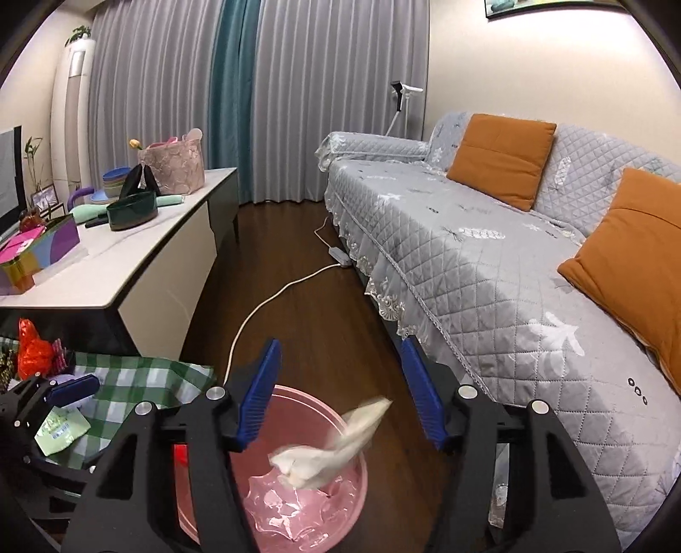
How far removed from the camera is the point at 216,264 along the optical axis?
1.15 m

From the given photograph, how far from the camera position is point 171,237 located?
458mm

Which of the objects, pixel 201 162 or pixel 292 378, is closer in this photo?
pixel 292 378

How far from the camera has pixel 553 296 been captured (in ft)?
0.96

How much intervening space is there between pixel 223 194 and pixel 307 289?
520 mm

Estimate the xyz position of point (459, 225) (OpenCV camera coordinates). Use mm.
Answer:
(259, -117, 520)

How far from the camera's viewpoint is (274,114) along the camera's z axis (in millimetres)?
1660

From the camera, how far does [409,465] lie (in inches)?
18.16

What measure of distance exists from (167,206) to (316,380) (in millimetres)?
630

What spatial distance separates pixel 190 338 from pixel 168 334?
34.6cm

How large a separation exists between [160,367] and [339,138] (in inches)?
58.48

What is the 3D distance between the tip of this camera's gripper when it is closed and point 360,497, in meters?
0.21

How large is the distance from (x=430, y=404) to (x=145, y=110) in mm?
2441

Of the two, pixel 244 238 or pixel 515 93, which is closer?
pixel 515 93

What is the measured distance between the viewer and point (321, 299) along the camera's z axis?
97.2 cm

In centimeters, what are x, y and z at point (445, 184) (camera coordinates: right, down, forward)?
(45.1, -40.8, 100.5)

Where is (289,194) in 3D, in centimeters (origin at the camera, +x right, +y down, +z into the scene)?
(-41.5, -70.0, 204.1)

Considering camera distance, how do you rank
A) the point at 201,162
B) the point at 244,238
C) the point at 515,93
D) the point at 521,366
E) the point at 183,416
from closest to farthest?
1. the point at 183,416
2. the point at 521,366
3. the point at 201,162
4. the point at 515,93
5. the point at 244,238

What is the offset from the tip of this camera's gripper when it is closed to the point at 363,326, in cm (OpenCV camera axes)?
(7.7, 11.9, 73.1)

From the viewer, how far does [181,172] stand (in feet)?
2.17

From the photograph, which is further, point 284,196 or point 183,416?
point 284,196

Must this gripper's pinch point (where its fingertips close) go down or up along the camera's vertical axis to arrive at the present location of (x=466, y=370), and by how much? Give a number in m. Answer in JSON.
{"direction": "down", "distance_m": 0.111}

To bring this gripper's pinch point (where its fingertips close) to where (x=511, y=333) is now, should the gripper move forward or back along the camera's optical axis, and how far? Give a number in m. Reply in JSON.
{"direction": "forward", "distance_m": 0.155}

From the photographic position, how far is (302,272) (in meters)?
1.14

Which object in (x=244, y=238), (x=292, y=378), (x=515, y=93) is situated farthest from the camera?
(x=244, y=238)

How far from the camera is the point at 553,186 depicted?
2.291 feet

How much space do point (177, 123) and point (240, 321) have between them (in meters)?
1.76
